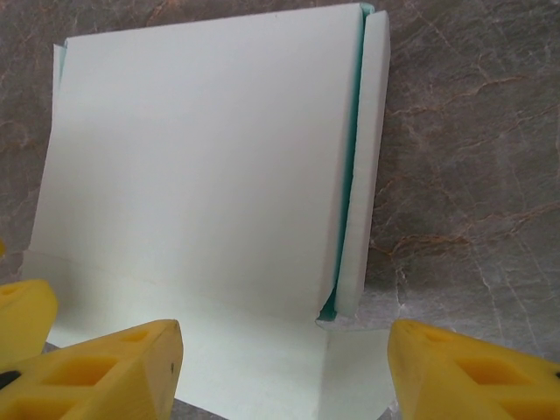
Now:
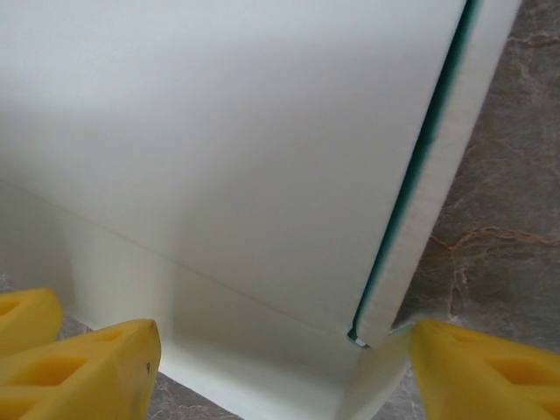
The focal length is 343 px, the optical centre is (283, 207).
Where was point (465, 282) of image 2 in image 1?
[404, 277]
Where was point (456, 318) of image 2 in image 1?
[403, 305]
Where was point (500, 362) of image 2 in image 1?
on the gripper
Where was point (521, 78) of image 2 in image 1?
[410, 134]
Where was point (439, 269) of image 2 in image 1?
[385, 270]
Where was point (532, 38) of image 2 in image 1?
[411, 109]
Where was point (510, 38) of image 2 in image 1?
[397, 111]
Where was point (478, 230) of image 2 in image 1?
[405, 238]
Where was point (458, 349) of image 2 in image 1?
on the gripper
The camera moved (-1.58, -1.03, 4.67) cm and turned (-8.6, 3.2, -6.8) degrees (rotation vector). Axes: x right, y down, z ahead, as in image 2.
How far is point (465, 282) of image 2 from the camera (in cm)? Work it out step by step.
Same point in image 1: (404, 277)
Lens distortion: small
Corrected for the turn = (404, 277) rotated by (8.6, -3.2, 6.8) degrees = (375, 236)
Disparity in x = 375 - 465 = -90 px
Pixels from centre = 375 - 283 = 92 px
Depth = (focal length * move right - pixels from centre * move ahead) / disparity = (343 * (-1.58) - 92 * 4.67) / (-90) = (-541.94 - 429.64) / (-90) = -971.58 / (-90) = 10.8 cm
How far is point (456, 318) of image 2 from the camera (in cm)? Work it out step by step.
Same point in image 1: (403, 305)
Lens distortion: small
Corrected for the turn = (403, 305) rotated by (8.6, -3.2, 6.8) degrees = (370, 262)
Disparity in x = 370 - 456 = -86 px
Pixels from centre = 370 - 283 = 87 px
Depth = (focal length * move right - pixels from centre * move ahead) / disparity = (343 * (-1.58) - 87 * 4.67) / (-86) = (-541.94 - 406.29) / (-86) = -948.23 / (-86) = 11.0 cm
